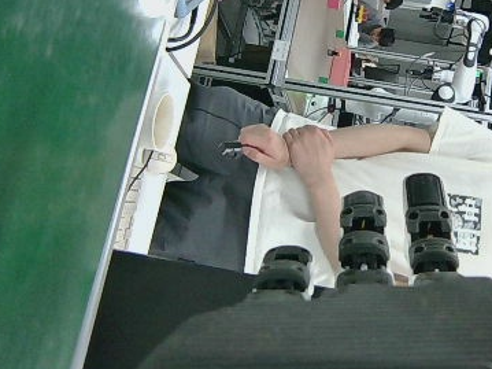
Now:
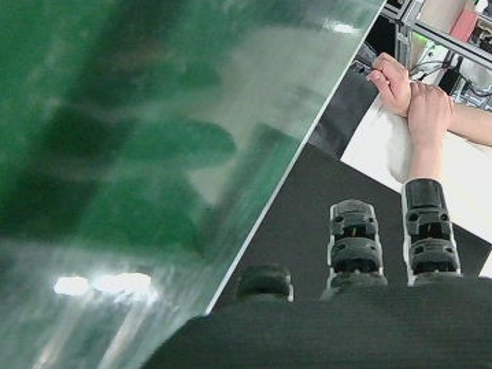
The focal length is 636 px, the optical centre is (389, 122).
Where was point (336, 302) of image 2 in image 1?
on the gripper
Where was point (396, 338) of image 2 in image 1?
on the gripper
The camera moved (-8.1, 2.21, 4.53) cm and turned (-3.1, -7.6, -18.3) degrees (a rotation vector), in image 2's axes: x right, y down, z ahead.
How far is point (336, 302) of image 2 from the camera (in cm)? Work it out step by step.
Same point in image 1: it moves with the camera, so can't triangulate
Estimated depth ≈ 10.1 cm
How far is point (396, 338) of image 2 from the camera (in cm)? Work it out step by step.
Same point in image 1: it moves with the camera, so can't triangulate
Estimated depth ≈ 8.9 cm
